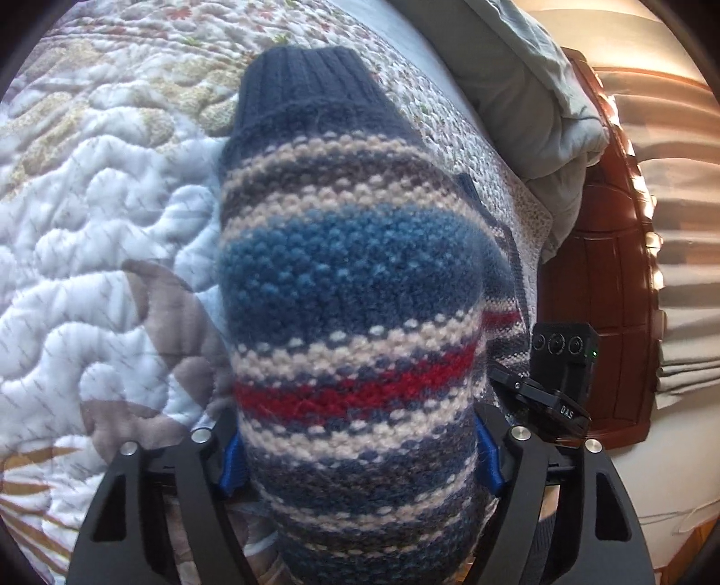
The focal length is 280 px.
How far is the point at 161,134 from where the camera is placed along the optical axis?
0.063 m

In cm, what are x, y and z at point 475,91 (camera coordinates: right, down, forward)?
(21.2, -39.4, 35.8)

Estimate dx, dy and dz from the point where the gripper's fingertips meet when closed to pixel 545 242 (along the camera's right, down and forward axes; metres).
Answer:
(0.558, -0.228, 0.551)

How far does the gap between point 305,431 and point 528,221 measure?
725 mm

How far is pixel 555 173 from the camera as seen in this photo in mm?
482

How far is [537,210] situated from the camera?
0.558m

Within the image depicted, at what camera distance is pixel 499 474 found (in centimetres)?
6.5

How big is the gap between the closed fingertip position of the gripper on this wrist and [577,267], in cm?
97.8

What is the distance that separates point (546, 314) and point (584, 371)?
0.793 meters

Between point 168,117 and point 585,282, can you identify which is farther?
point 585,282

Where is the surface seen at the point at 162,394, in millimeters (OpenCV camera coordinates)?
(-65, 29, 70)

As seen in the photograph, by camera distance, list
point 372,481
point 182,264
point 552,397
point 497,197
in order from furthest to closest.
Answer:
1. point 497,197
2. point 552,397
3. point 182,264
4. point 372,481

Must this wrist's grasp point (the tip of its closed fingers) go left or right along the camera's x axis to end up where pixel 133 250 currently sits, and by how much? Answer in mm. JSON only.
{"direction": "left", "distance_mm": 71}

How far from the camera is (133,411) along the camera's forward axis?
0.061 m

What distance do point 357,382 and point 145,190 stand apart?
8.8 cm

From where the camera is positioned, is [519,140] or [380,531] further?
[519,140]

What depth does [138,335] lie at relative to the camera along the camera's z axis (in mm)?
65

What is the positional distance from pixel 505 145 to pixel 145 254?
60.7 cm

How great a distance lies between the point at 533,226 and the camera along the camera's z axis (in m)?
0.595

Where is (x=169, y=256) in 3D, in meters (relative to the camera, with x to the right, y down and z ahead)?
(-0.063, -0.016, 0.074)

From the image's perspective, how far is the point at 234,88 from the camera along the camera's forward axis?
3.20 inches

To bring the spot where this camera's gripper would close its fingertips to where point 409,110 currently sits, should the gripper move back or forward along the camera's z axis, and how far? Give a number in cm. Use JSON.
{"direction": "forward", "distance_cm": 6.4}

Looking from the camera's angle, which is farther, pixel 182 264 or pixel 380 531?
pixel 182 264

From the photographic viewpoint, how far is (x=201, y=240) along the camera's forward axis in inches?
3.26

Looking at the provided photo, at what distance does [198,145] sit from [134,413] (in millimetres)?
95

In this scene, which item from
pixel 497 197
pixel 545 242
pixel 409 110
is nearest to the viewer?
pixel 409 110
